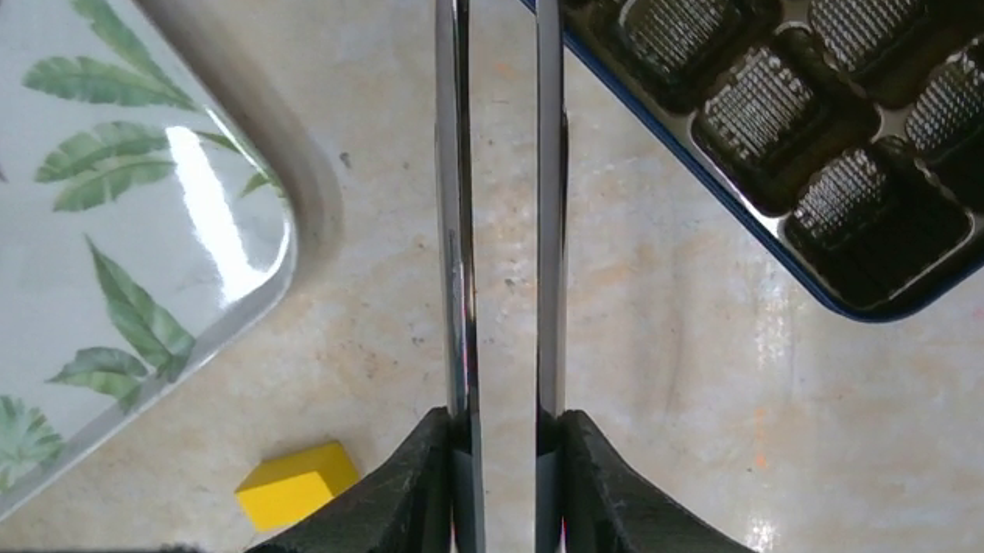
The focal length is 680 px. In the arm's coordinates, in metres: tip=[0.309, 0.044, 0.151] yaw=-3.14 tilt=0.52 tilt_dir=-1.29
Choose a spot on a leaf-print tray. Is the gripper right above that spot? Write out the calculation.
Leaf-print tray: at (81, 235)
Where the gripper would land: (570, 256)
Offset right in the picture ≈ -0.218 m
Offset up in the picture ≈ 0.000 m
Picture right, in the arm's axes = (cos(yaw), sin(yaw)) = (cos(-3.14), sin(-3.14)) = (-1.000, -0.002)
Picture up, in the arm's axes = (-sin(yaw), cos(yaw)) = (0.002, -1.000)
Move = offset right × picture right + offset up × picture up = -0.218 × (-1.000, -0.002) + 0.000 × (0.002, -1.000) = (0.218, 0.000) m
New position = tip + move = (0.309, 0.044) + (0.218, 0.000) = (0.527, 0.044) m
Distance to move = √(0.218² + 0.000²) = 0.218 m
Lined up (within 0.02 m)? 0.218 ≥ 0.02, so no
